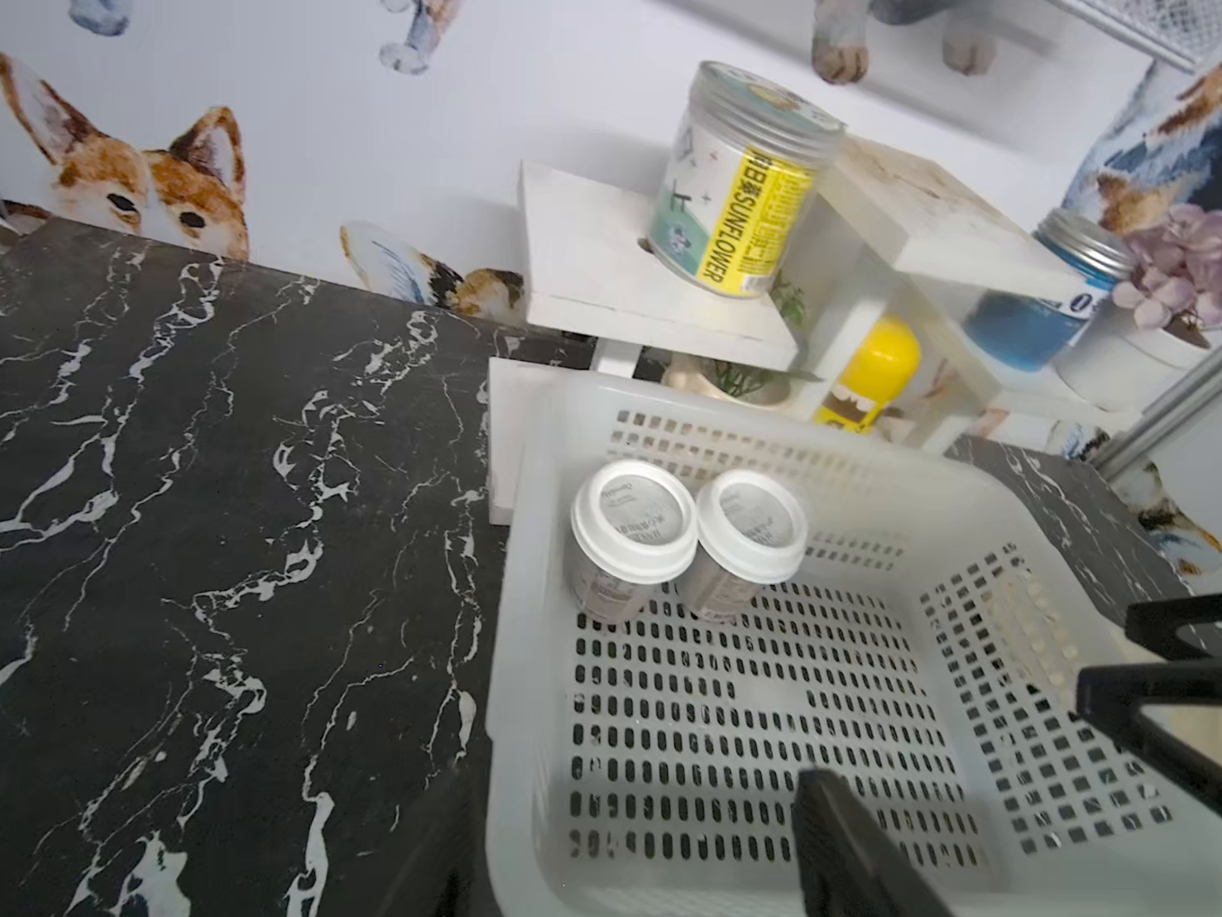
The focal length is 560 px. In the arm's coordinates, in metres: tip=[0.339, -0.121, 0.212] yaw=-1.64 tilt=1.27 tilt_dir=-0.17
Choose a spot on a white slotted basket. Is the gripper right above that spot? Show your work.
White slotted basket: pixel (654, 726)
Going straight down, the gripper lands at: (531, 911)
Error right in the picture ~ 0.073 m
Error up in the picture ~ 0.097 m
Picture right, in the arm's axes = (cos(yaw), sin(yaw)) = (cos(-1.64), sin(-1.64)) = (-0.069, -0.998)
Picture up, in the arm's axes = (-sin(yaw), cos(yaw)) = (0.998, -0.069)
Move = error right * picture right + error up * picture up = 0.073 * (-0.069, -0.998) + 0.097 * (0.998, -0.069) = (0.092, -0.080) m
Goal = tip + move = (0.339, -0.121) + (0.092, -0.080) = (0.431, -0.201) m
Distance to move = sqrt(0.092**2 + (-0.080)**2) = 0.122 m
Lined up (within 0.02 m)? 0.122 >= 0.02, so no
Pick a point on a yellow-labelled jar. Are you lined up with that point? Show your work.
Yellow-labelled jar: pixel (881, 370)
Going straight down, the gripper lands at: (531, 911)
Error right in the picture ~ 0.222 m
Error up in the picture ~ 0.329 m
Picture right, in the arm's axes = (cos(yaw), sin(yaw)) = (cos(-1.64), sin(-1.64)) = (-0.069, -0.998)
Picture up, in the arm's axes = (-sin(yaw), cos(yaw)) = (0.998, -0.069)
Move = error right * picture right + error up * picture up = 0.222 * (-0.069, -0.998) + 0.329 * (0.998, -0.069) = (0.313, -0.244) m
Goal = tip + move = (0.339, -0.121) + (0.313, -0.244) = (0.652, -0.365) m
Distance to move = sqrt(0.313**2 + (-0.244)**2) = 0.397 m
Lined up (within 0.02 m)? 0.397 >= 0.02, so no
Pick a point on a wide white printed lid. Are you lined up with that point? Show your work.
Wide white printed lid: pixel (633, 511)
Going straight down, the gripper lands at: (531, 911)
Error right in the picture ~ 0.036 m
Error up in the picture ~ 0.176 m
Picture right, in the arm's axes = (cos(yaw), sin(yaw)) = (cos(-1.64), sin(-1.64)) = (-0.069, -0.998)
Picture up, in the arm's axes = (-sin(yaw), cos(yaw)) = (0.998, -0.069)
Move = error right * picture right + error up * picture up = 0.036 * (-0.069, -0.998) + 0.176 * (0.998, -0.069) = (0.173, -0.048) m
Goal = tip + move = (0.339, -0.121) + (0.173, -0.048) = (0.512, -0.169) m
Distance to move = sqrt(0.173**2 + (-0.048)**2) = 0.180 m
Lined up (within 0.02 m)? 0.180 >= 0.02, so no
